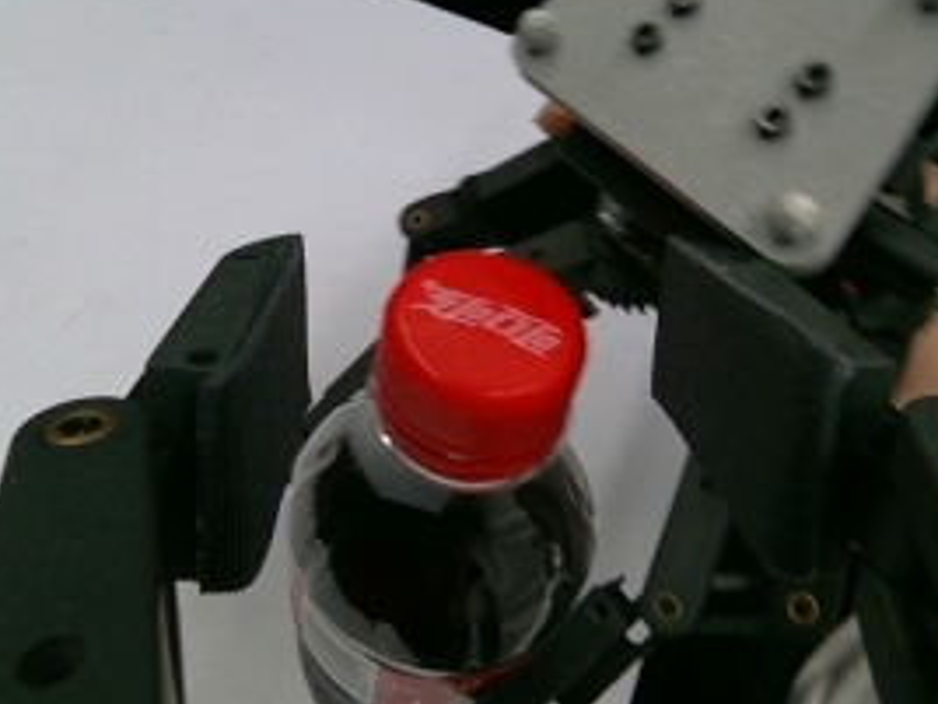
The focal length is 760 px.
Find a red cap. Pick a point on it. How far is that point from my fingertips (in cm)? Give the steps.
Where the fingertips would meet: at (499, 337), depth ~ 11.4 cm
Red cap: at (481, 369), depth ~ 10.7 cm
Ahead = object depth - fingertip depth = 10.7 - 11.4 = -0.7 cm
Right of the fingertips ~ -0.3 cm
Down from the fingertips ~ 0.4 cm
Distance = sqrt(ahead**2 + right**2 + down**2) = sqrt((-0.7)**2 + (-0.3)**2 + 0.4**2) = 0.9 cm
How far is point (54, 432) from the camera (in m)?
0.069
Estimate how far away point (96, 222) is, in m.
0.368
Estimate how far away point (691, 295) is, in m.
0.098
